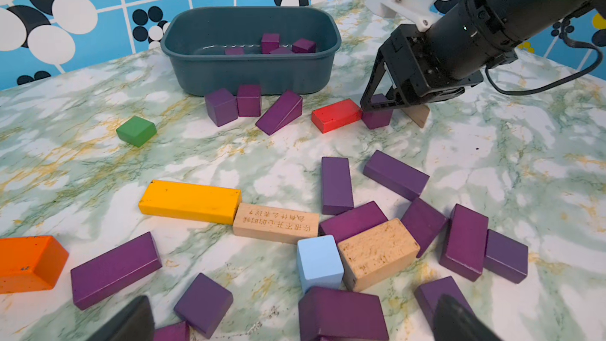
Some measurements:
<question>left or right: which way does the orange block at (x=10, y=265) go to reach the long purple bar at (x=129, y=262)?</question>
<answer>right</answer>
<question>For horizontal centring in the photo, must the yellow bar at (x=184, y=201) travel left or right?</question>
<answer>right</answer>
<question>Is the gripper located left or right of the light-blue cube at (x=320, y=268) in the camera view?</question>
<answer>left</answer>
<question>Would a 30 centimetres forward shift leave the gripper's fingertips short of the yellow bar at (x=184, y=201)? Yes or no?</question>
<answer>no</answer>
